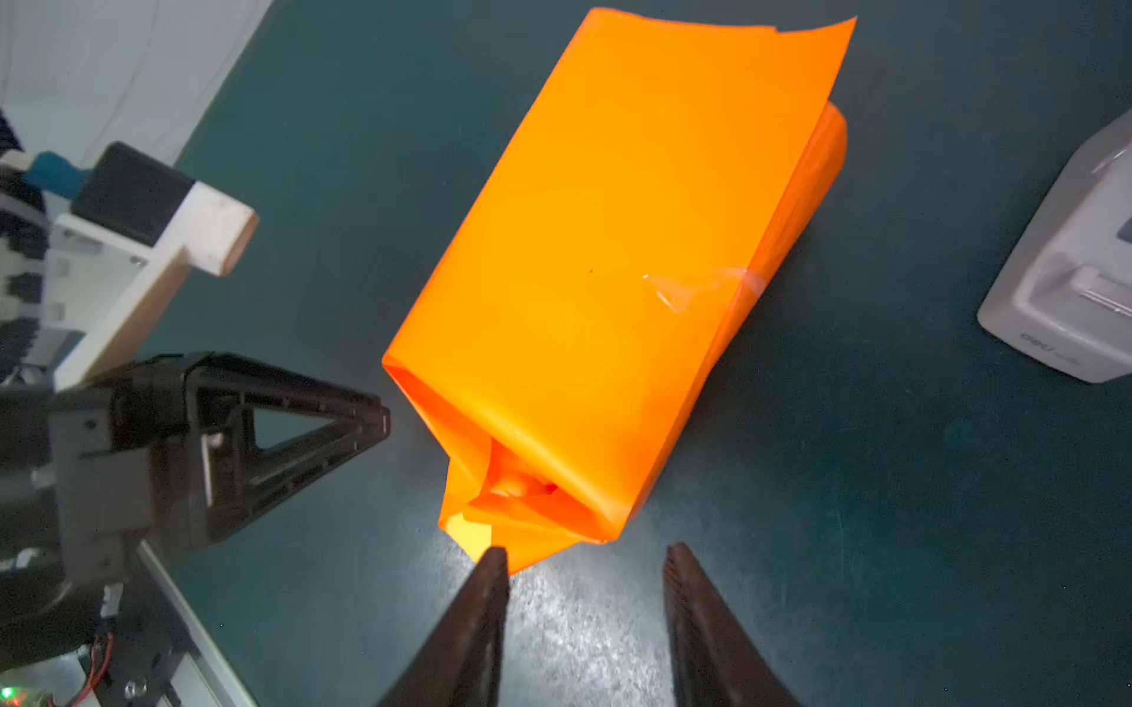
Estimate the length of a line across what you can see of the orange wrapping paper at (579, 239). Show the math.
Real span ≈ 14.4 cm
Edge pixels: (485, 184), (734, 331)
Span in pixels = √((734 − 485)² + (331 − 184)²) = 289 px
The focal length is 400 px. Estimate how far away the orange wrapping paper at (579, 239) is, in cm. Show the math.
Distance = focal length × real span ÷ span in pixels = 400 × 14.4 ÷ 289 = 19.9 cm
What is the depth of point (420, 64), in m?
0.384
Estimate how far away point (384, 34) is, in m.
0.416
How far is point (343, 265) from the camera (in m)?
0.346
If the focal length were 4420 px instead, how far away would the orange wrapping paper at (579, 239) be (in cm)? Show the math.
Distance = focal length × real span ÷ span in pixels = 4420 × 14.4 ÷ 289 = 220.2 cm
